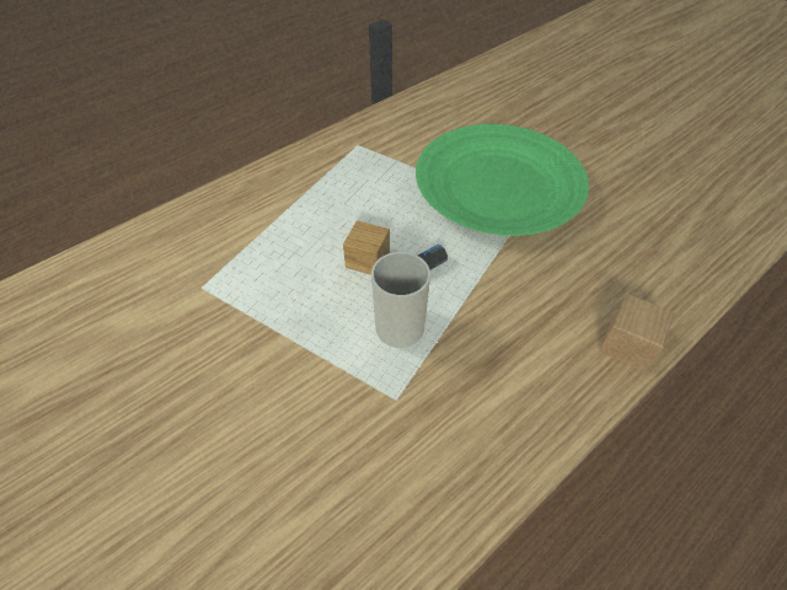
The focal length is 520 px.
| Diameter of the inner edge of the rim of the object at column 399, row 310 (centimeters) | 5 |
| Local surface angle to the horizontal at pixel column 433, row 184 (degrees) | 25 |
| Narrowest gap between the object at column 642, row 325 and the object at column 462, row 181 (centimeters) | 11 |
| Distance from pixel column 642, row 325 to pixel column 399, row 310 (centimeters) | 22 |
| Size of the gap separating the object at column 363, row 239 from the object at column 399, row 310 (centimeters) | 4 |
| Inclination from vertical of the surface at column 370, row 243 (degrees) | 89 |
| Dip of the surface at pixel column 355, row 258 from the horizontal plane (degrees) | 90 |
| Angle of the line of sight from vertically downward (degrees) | 38 |
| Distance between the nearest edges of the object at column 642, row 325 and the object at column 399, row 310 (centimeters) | 17 |
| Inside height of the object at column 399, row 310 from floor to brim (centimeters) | 8 |
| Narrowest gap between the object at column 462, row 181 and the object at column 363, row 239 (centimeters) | 7 |
